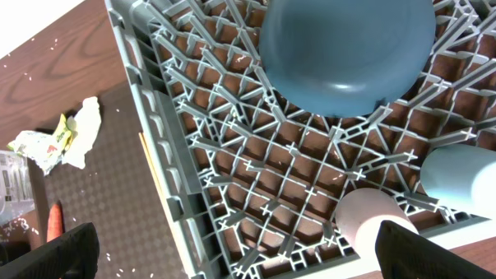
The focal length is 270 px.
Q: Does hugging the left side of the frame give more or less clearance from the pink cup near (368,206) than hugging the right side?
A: More
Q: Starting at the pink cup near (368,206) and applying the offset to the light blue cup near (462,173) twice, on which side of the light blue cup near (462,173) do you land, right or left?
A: Right
